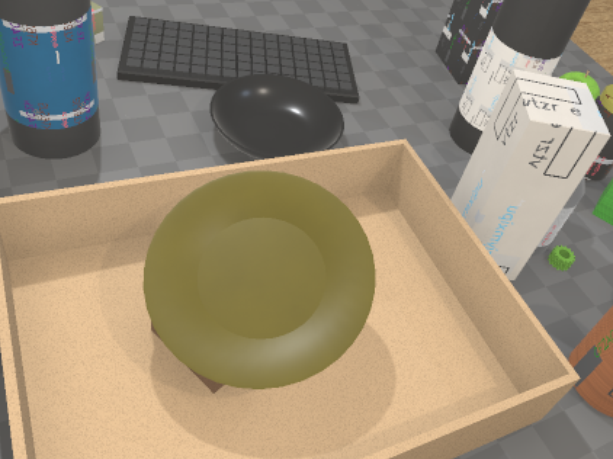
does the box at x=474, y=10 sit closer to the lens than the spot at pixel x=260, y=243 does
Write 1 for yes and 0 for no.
0
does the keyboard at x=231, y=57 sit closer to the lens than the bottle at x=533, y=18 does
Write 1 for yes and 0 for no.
0
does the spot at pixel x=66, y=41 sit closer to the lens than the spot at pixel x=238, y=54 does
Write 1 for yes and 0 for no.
1
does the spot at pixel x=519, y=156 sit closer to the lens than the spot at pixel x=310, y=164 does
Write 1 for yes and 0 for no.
1
